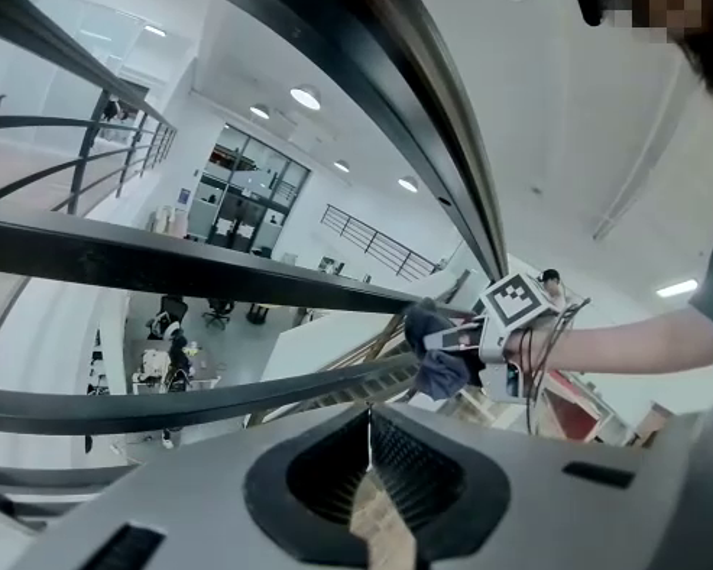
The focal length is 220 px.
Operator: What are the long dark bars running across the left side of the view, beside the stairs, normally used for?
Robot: Keeping people from falling
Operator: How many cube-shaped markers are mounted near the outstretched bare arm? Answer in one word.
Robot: One
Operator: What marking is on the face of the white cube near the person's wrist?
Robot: It has a blocky black-and-white square pattern, like a simple code.
Operator: From where this photo was taken, how far away is the spot at pixel (368,375)? Use a full sentence.
Robot: The distance between the camera and the spot at pixel (368,375) comes out to 0.47 m.
